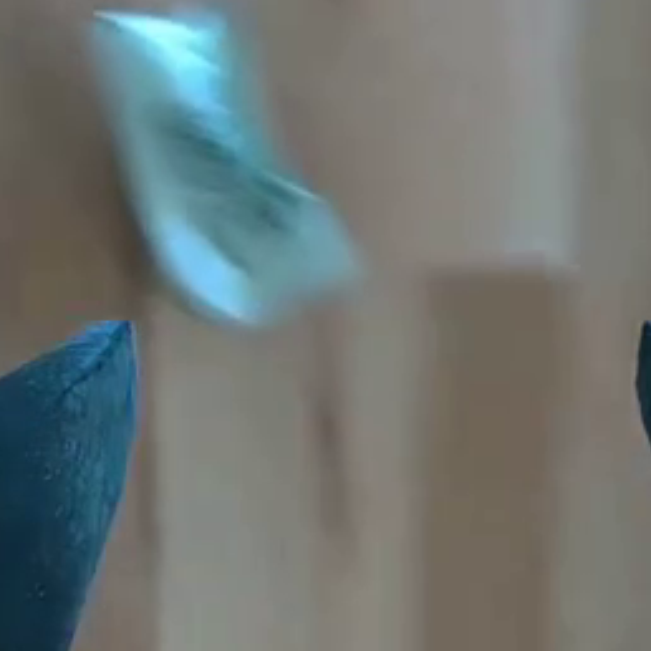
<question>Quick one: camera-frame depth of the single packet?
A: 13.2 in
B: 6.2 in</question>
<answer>B: 6.2 in</answer>
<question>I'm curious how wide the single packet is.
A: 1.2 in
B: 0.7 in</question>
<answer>A: 1.2 in</answer>
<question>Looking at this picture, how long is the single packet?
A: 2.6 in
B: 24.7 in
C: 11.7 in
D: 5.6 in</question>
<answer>A: 2.6 in</answer>
